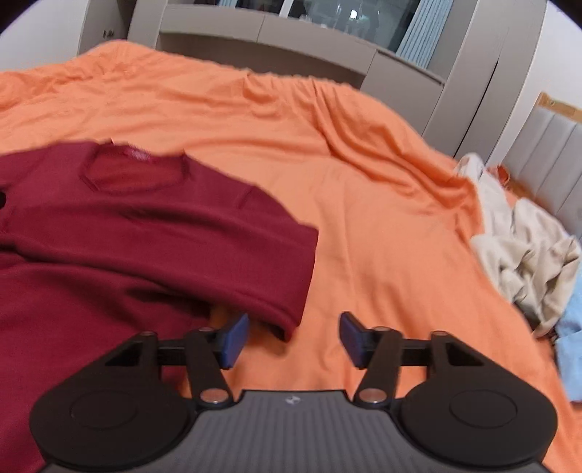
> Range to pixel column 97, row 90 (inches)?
About 22.7 inches
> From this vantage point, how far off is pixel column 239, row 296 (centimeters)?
About 18.5 centimeters
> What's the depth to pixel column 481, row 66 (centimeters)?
About 108.1 centimeters
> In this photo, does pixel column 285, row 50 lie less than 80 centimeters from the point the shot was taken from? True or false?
False
